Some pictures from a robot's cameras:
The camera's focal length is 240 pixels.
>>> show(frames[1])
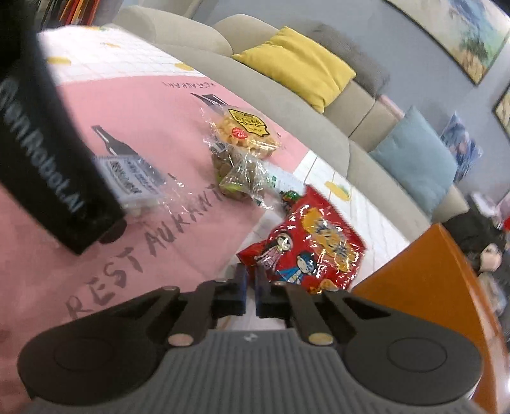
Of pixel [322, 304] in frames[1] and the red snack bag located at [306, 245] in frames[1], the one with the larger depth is the red snack bag located at [306, 245] in frames[1].
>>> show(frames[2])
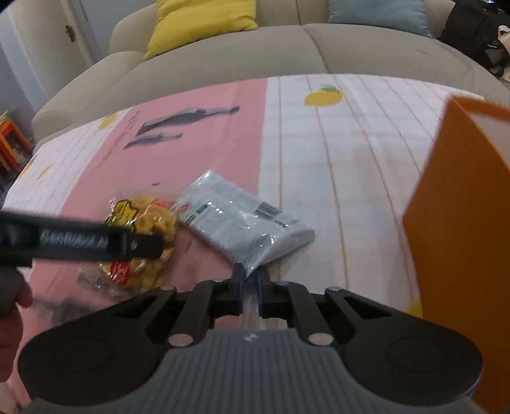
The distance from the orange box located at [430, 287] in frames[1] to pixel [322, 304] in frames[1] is 4.4 in.
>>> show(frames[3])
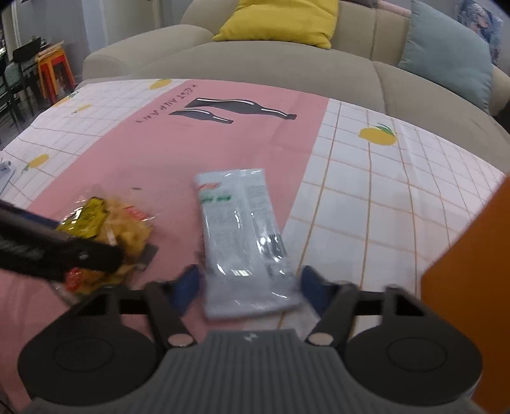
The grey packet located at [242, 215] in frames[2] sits 6.5 in from the camera.
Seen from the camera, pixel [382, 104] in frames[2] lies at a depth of 11.0 in.
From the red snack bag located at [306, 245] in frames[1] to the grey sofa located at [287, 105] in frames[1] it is 23.6 in.
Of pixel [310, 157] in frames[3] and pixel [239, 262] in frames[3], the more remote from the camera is pixel [310, 157] in frames[3].
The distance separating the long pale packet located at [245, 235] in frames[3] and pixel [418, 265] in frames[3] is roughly 5.9 in.
